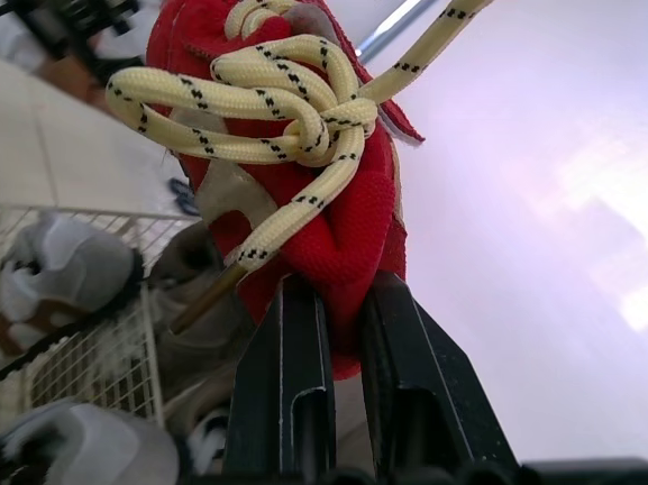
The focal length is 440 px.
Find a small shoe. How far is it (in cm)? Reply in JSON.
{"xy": [71, 274], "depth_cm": 24.7}
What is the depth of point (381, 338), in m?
0.070
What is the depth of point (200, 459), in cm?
20.0
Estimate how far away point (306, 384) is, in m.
0.062
